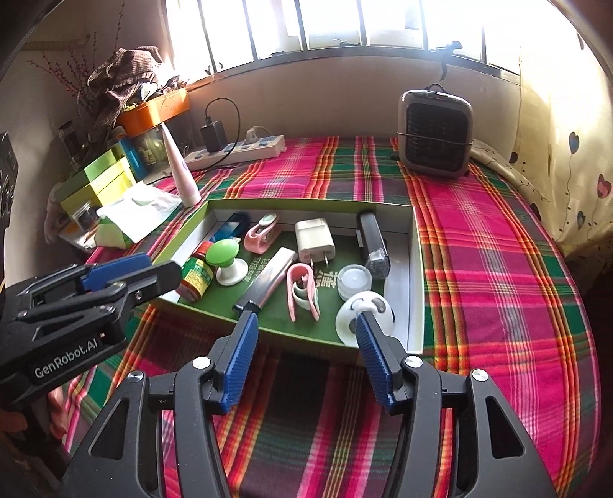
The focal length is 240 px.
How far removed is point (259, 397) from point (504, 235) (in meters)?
0.310

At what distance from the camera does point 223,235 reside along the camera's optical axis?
0.815 ft

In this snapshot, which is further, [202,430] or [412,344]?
[412,344]

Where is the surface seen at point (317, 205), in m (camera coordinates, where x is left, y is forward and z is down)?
(-0.013, 0.240, -0.053)

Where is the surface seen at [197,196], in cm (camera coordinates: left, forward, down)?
(17.5, 34.9, -10.0)

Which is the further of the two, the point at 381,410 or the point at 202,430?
the point at 381,410

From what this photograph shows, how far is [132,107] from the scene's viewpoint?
0.404 metres

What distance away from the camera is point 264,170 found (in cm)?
40.0

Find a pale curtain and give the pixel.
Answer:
(575, 134)

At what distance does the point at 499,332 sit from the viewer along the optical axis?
139 millimetres

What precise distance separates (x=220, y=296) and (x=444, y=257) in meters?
0.219

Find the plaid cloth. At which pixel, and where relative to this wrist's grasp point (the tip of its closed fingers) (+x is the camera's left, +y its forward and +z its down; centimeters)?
(498, 249), offset (-21.6, 6.9, -4.5)

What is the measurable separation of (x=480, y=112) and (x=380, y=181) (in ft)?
1.181

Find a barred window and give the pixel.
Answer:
[345,23]

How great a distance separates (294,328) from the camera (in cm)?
17.7

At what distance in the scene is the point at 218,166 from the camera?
45.7 cm

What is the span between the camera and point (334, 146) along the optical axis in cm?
44.6

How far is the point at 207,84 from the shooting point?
1.681 feet

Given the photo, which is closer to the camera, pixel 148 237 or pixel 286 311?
pixel 286 311

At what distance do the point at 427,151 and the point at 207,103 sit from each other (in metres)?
0.615
